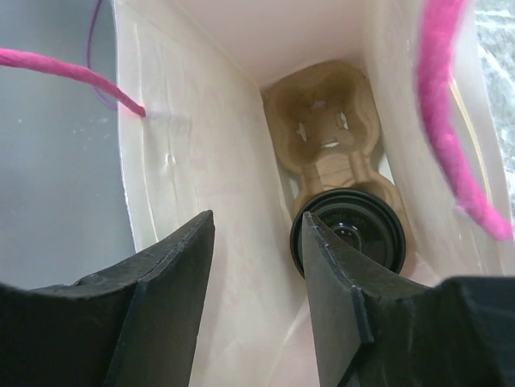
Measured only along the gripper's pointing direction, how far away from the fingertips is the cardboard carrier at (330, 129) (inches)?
About 7.7 inches, forward only.
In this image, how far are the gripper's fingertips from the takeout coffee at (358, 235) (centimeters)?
Looks like 12.4 centimeters.
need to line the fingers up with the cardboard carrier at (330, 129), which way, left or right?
Right, no doubt.
